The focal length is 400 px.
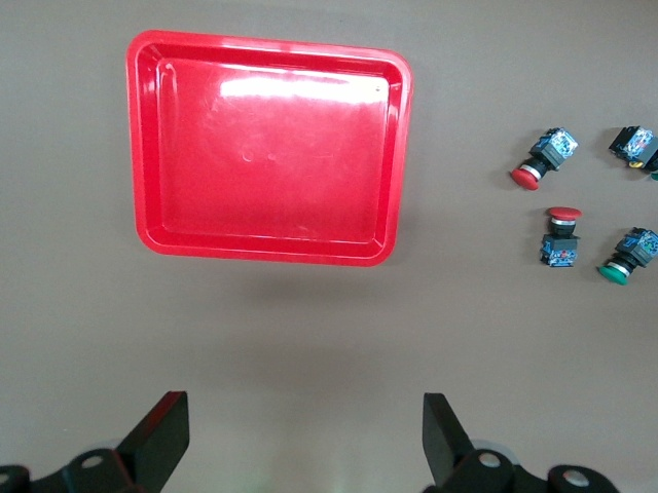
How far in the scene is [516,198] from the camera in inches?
21.29

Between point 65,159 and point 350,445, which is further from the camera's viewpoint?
point 350,445

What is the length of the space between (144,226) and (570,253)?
56.3 centimetres

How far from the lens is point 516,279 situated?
1.878ft

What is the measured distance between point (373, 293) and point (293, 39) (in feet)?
1.132

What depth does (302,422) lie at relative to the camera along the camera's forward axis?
2.050 ft

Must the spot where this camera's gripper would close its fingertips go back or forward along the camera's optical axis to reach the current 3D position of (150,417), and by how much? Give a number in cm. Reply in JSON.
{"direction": "back", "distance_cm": 3.7}

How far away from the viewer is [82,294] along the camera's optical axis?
1.817 ft

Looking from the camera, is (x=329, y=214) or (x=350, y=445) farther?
(x=350, y=445)

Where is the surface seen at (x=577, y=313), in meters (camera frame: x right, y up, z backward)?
(0.366, -0.094, -0.591)

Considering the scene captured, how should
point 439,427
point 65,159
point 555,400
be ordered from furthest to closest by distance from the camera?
1. point 555,400
2. point 65,159
3. point 439,427

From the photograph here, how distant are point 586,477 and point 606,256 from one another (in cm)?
58.2

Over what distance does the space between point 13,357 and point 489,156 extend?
73.1 cm

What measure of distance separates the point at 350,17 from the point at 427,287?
14.28 inches

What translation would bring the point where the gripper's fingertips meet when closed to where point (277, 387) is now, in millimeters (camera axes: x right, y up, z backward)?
(-74, -146, -441)

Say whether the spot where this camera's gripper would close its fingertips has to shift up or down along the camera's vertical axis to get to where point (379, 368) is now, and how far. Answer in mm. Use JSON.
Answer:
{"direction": "down", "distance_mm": 115}

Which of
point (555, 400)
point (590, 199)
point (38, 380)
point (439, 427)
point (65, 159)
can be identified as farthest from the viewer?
point (555, 400)

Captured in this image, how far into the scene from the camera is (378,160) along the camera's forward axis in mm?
519

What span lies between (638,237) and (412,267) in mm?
311

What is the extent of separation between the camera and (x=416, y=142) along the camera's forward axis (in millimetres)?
514

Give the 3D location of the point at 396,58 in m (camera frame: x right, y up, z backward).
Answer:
(0.075, 0.225, -0.462)

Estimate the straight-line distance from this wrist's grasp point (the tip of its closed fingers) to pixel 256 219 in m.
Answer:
0.394

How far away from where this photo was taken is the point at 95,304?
22.00 inches

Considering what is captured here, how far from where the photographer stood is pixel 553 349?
605 mm

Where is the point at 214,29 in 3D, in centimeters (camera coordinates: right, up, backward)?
(-14.0, 26.4, -47.0)

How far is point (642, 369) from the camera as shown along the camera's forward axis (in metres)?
0.620

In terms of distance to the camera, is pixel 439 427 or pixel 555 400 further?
pixel 555 400
